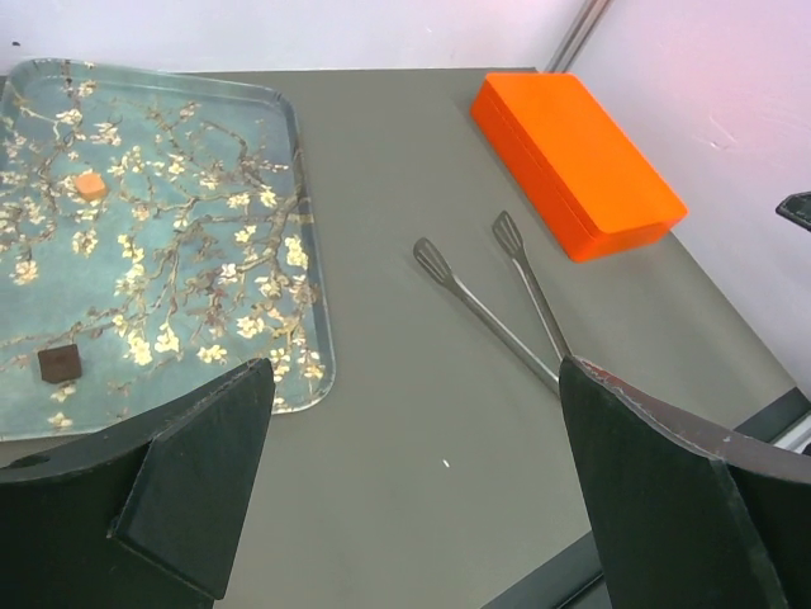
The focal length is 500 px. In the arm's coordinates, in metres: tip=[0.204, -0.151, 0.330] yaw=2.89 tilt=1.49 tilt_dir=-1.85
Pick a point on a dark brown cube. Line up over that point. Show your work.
Dark brown cube: at (58, 364)
Where the gripper would land: (295, 545)
Offset right in the picture ≈ -0.207 m
Offset up in the picture ≈ 0.115 m
Picture right, in the arm's axes = (cos(yaw), sin(yaw)) = (cos(2.89), sin(2.89)) = (-0.969, 0.249)
Picture up, in the arm's axes = (-sin(yaw), cos(yaw)) = (-0.249, -0.969)
Move = offset right * picture right + offset up * picture up = -0.207 * (-0.969, 0.249) + 0.115 * (-0.249, -0.969) = (0.172, -0.163) m
Target = tip + move = (0.204, -0.151) + (0.172, -0.163) = (0.376, -0.314) m
Length of the move = sqrt(0.172^2 + (-0.163)^2) = 0.237 m
Lined up before moving (within 0.02 m)? 0.237 >= 0.02, so no
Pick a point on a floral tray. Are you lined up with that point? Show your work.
Floral tray: at (190, 254)
Where the gripper would land: (295, 545)
Offset right in the picture ≈ -0.144 m
Offset up in the picture ≈ 0.257 m
Picture right, in the arm's axes = (cos(yaw), sin(yaw)) = (cos(2.89), sin(2.89)) = (-0.969, 0.249)
Picture up, in the arm's axes = (-sin(yaw), cos(yaw)) = (-0.249, -0.969)
Move = offset right * picture right + offset up * picture up = -0.144 * (-0.969, 0.249) + 0.257 * (-0.249, -0.969) = (0.076, -0.285) m
Target = tip + move = (0.204, -0.151) + (0.076, -0.285) = (0.280, -0.436) m
Length of the move = sqrt(0.076^2 + (-0.285)^2) = 0.295 m
Lined up (within 0.02 m)? 0.295 >= 0.02, so no
